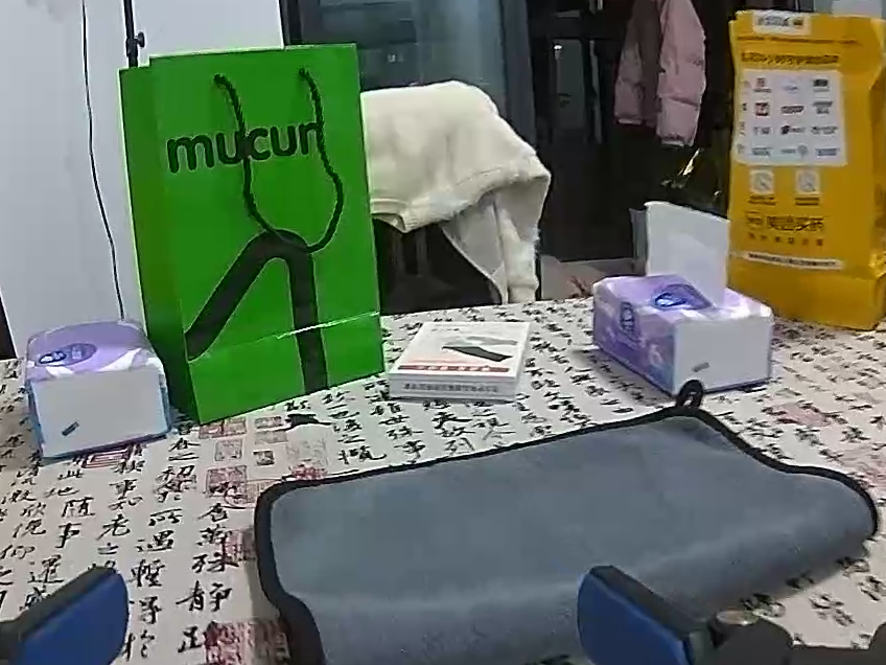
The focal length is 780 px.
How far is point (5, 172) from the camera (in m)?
1.398
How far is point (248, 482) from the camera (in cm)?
47.7
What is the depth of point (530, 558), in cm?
35.4
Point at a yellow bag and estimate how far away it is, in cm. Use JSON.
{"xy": [815, 166], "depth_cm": 62.2}
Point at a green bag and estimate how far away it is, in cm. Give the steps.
Location: (246, 147)
Edge pixels: (236, 52), (270, 404)
Size in the image = sqrt((270 - 236)^2 + (404 - 52)^2) = 354 px
Physical size: about 26.4 cm
Distance from the camera = focal length * physical size / size in the image = 780 * 26.4 / 354 = 58.2 cm
